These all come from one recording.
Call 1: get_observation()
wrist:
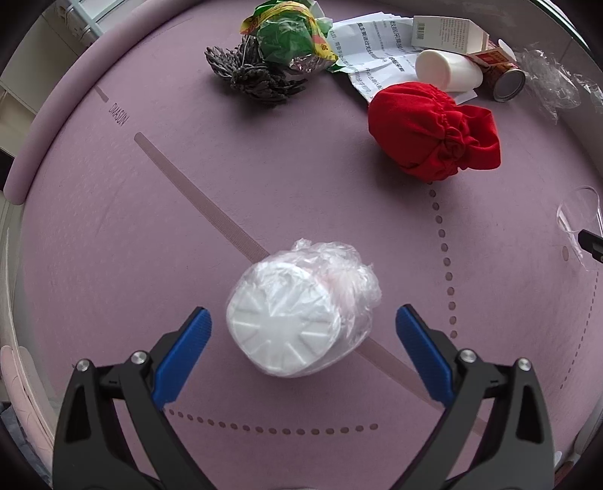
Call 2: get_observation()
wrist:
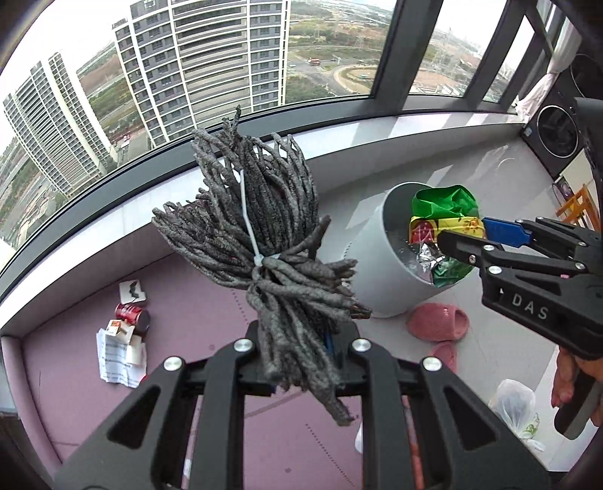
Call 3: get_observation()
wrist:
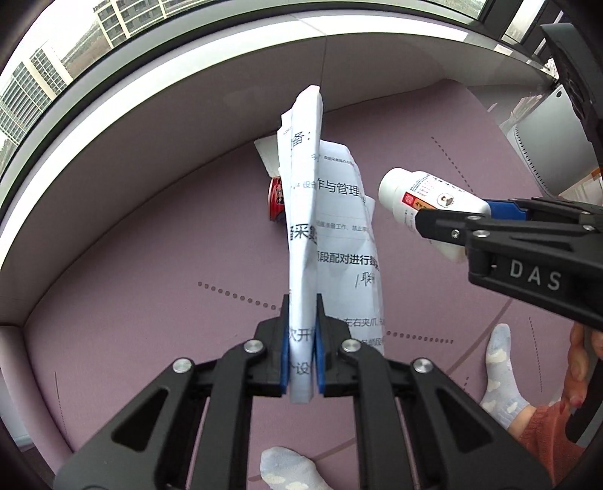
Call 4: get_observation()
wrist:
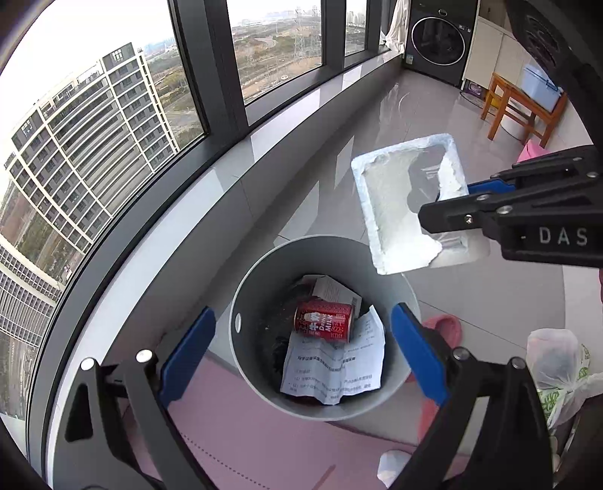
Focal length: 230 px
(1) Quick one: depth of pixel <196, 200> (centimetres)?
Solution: 55.6 cm
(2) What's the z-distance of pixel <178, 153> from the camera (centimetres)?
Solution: 62.6 cm
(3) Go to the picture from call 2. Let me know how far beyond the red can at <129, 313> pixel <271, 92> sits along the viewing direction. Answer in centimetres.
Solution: 12.1 cm
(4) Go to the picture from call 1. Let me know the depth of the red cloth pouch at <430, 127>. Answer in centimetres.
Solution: 11.0 cm
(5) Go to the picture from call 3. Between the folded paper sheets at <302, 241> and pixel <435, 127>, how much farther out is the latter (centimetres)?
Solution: 29.9 cm
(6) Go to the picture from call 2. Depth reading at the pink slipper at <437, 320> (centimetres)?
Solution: 53.7 cm
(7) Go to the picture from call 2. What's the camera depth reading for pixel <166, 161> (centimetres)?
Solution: 49.7 cm
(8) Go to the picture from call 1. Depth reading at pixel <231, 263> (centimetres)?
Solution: 16.5 cm
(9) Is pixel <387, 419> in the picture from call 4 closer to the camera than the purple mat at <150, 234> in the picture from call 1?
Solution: No
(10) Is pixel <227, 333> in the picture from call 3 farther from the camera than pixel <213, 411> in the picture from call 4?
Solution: No
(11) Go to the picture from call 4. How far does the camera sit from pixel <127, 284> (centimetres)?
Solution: 43.7 cm
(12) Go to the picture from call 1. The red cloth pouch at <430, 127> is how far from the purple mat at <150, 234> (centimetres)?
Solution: 23.4 cm
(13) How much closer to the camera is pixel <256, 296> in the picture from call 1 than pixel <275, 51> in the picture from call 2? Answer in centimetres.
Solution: 35.4 cm
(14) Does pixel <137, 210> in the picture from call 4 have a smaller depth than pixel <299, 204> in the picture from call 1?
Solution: No
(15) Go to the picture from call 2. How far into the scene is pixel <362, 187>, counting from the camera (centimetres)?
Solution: 75.6 cm
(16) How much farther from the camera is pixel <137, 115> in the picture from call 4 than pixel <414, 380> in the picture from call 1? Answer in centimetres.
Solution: 30.8 cm
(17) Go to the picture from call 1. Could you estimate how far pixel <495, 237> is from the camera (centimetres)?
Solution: 14.1 cm
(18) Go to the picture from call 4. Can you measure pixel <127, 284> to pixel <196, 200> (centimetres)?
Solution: 27.9 cm
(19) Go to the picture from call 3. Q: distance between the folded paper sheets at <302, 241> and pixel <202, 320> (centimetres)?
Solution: 25.3 cm
